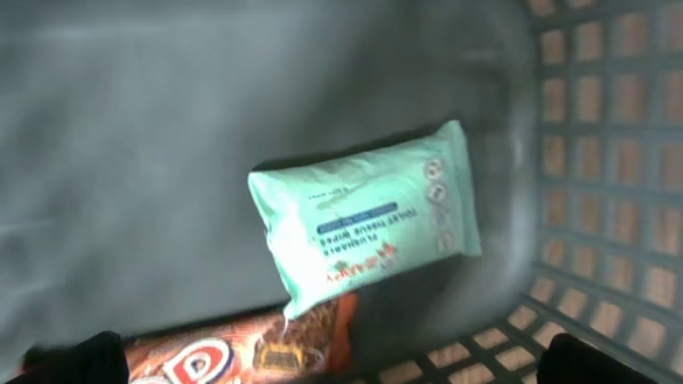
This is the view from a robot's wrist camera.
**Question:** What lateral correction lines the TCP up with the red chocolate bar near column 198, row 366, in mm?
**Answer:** left 69mm

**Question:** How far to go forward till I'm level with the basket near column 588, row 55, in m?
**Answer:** 0.189m

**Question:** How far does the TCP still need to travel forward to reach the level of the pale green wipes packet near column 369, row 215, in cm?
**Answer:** 14.6cm

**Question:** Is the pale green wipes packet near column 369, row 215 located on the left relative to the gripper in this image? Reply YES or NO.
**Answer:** NO

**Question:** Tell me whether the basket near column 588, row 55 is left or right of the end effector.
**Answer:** right

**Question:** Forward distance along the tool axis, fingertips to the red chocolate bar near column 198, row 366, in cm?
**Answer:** 10.0cm

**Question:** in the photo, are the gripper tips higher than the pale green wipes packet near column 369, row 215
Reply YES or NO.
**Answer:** NO

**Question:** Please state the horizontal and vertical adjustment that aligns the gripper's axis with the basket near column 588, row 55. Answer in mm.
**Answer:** right 146mm; up 37mm

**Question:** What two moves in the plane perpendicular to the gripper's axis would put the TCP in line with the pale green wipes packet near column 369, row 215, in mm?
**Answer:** right 22mm; down 43mm

